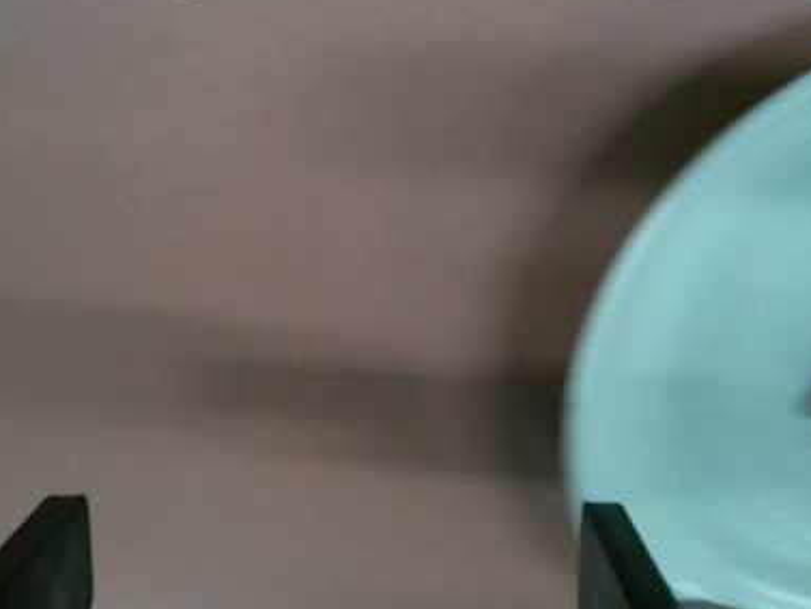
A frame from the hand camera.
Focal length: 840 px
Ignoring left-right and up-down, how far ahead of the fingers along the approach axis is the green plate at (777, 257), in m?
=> About 0.047 meters
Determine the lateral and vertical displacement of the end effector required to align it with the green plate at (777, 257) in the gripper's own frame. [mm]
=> 106 millimeters right, 44 millimeters up
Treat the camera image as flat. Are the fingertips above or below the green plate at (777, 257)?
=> Below
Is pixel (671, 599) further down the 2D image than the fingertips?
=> Yes
